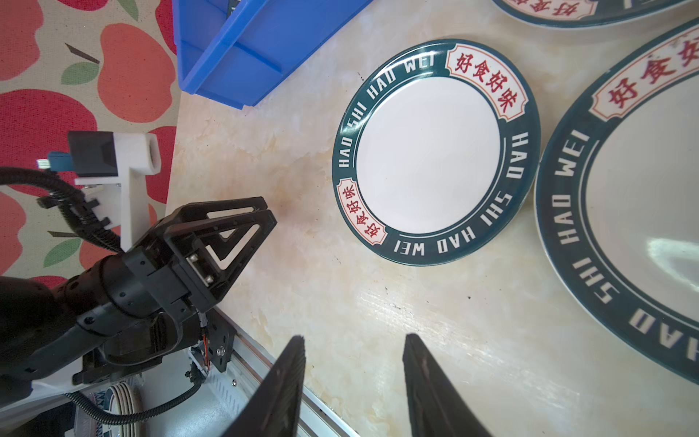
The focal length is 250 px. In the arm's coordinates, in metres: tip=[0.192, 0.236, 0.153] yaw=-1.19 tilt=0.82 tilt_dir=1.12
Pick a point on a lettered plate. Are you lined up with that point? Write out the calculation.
Lettered plate: pixel (435, 153)
Where the gripper would land, going straight down: (448, 286)
Error right in the picture ≈ -0.006 m
Error up in the picture ≈ 0.109 m
Picture right, in the arm's axes = (cos(yaw), sin(yaw)) = (cos(-1.19), sin(-1.19)) = (0.372, -0.928)
Picture up, in the arm's axes = (-sin(yaw), cos(yaw)) = (0.928, 0.372)
Move = error right * picture right + error up * picture up = -0.006 * (0.372, -0.928) + 0.109 * (0.928, 0.372) = (0.099, 0.046) m
Goal = tip + move = (0.192, 0.236) + (0.099, 0.046) = (0.291, 0.282) m
Length of the move = sqrt(0.099^2 + 0.046^2) = 0.109 m
Lined up (within 0.02 m)? 0.109 >= 0.02, so no
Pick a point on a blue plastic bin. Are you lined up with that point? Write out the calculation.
Blue plastic bin: pixel (241, 53)
Where the gripper would land, going straight down: (448, 286)
Error right in the picture ≈ -0.199 m
Error up in the picture ≈ 0.238 m
Picture right, in the arm's axes = (cos(yaw), sin(yaw)) = (cos(-1.19), sin(-1.19)) = (0.372, -0.928)
Picture up, in the arm's axes = (-sin(yaw), cos(yaw)) = (0.928, 0.372)
Move = error right * picture right + error up * picture up = -0.199 * (0.372, -0.928) + 0.238 * (0.928, 0.372) = (0.147, 0.273) m
Goal = tip + move = (0.192, 0.236) + (0.147, 0.273) = (0.339, 0.509) m
Length of the move = sqrt(0.147^2 + 0.273^2) = 0.310 m
Lined up (within 0.02 m)? 0.310 >= 0.02, so no
